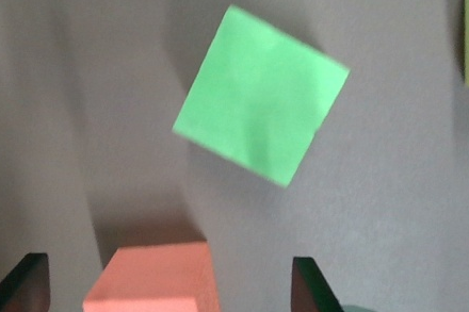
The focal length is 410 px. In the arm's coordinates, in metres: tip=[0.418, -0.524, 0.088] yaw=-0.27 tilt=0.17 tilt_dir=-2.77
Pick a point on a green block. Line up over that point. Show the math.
Green block: pixel (262, 94)
Going straight down, the gripper lands at: (201, 193)
Error right in the picture ≈ 0.036 m
Error up in the picture ≈ 0.069 m
Picture right, in the arm's axes = (cos(yaw), sin(yaw)) = (cos(-0.27), sin(-0.27)) = (0.964, -0.267)
Picture up, in the arm's axes = (-sin(yaw), cos(yaw)) = (0.267, 0.964)
Move = error right · picture right + error up · picture up = 0.036 · (0.964, -0.267) + 0.069 · (0.267, 0.964) = (0.053, 0.057) m
New position = tip + move = (0.418, -0.524) + (0.053, 0.057) = (0.471, -0.467) m
Length of the move = √(0.053² + 0.057²) = 0.078 m
Already lined up (within 0.02 m)? 0.078 ≥ 0.02, so no
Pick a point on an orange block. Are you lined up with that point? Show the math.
Orange block: pixel (156, 306)
Going straight down, the gripper lands at: (201, 193)
Error right in the picture ≈ -0.016 m
Error up in the picture ≈ -0.041 m
Picture right, in the arm's axes = (cos(yaw), sin(yaw)) = (cos(-0.27), sin(-0.27)) = (0.964, -0.267)
Picture up, in the arm's axes = (-sin(yaw), cos(yaw)) = (0.267, 0.964)
Move = error right · picture right + error up · picture up = -0.016 · (0.964, -0.267) + (-0.041) · (0.267, 0.964) = (-0.026, -0.035) m
New position = tip + move = (0.418, -0.524) + (-0.026, -0.035) = (0.392, -0.559) m
Length of the move = √((-0.026)² + (-0.035)²) = 0.044 m
Lined up (within 0.02 m)? 0.044 ≥ 0.02, so no
